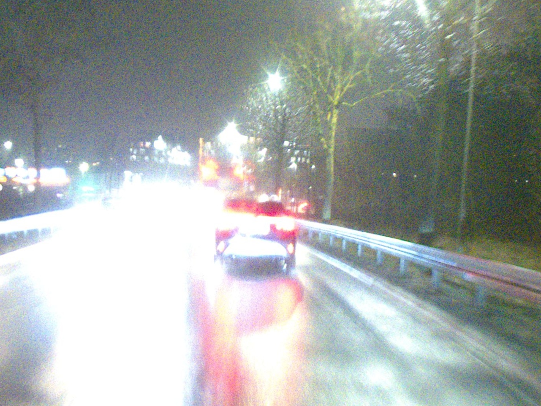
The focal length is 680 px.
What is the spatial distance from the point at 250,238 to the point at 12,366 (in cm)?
731

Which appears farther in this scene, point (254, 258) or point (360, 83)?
point (360, 83)

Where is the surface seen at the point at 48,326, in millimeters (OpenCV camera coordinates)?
(-2584, 1369, 7993)

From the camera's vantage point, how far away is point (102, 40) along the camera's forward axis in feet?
85.7

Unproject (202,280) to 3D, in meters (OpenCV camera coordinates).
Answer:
(-1.28, 1.39, 12.93)

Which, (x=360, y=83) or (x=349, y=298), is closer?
(x=349, y=298)

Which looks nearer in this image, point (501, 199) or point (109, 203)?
point (109, 203)

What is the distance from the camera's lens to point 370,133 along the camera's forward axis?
42.8 m

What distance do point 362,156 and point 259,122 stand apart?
29.0 feet

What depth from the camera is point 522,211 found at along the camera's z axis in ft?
105

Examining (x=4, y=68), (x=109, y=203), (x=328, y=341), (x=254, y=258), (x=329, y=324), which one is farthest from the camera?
(x=4, y=68)

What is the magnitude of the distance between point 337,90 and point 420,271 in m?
13.8

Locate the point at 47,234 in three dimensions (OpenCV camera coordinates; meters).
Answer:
(-7.96, 1.07, 24.46)

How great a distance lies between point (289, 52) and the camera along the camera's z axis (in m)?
27.7

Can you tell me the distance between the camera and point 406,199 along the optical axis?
42680mm

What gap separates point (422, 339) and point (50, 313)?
4.76 meters

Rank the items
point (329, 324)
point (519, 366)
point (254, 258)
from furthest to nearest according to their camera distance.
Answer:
point (254, 258)
point (329, 324)
point (519, 366)

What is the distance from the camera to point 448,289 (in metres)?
11.1

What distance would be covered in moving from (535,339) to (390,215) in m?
33.5

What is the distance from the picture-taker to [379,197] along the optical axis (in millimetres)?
41396

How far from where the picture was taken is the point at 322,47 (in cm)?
2478

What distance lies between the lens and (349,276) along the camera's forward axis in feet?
44.2

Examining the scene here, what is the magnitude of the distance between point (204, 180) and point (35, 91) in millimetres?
9722
